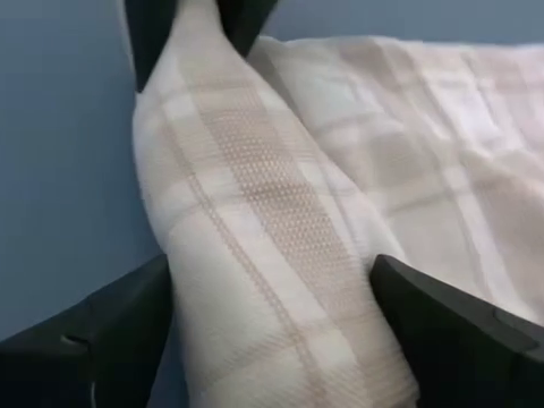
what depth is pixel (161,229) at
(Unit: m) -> The scene depth at pixel (161,229) is 0.101 meters.
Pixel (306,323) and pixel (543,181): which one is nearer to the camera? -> From the camera's viewpoint, the closer of pixel (306,323) and pixel (543,181) is pixel (306,323).
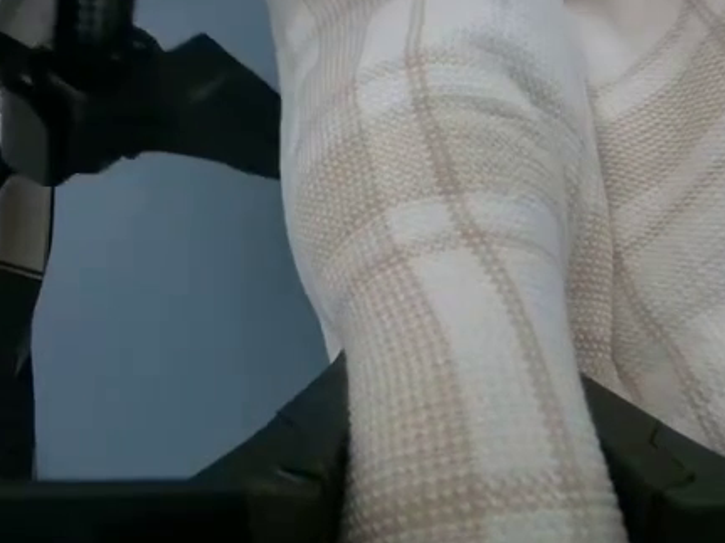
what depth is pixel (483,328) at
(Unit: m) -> The scene depth at pixel (483,328) is 0.078 meters.
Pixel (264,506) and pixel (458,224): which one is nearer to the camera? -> From the camera's viewpoint, the closer of pixel (264,506) and pixel (458,224) is pixel (264,506).
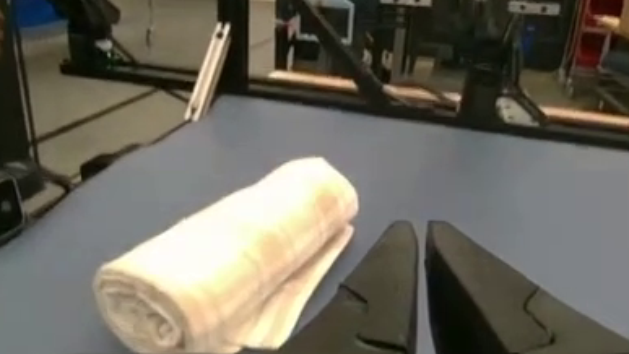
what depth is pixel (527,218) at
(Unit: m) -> The scene depth at pixel (527,218) is 0.482 meters.
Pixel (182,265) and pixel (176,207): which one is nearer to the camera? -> From the camera's viewpoint, the closer of pixel (182,265) and pixel (176,207) is pixel (182,265).
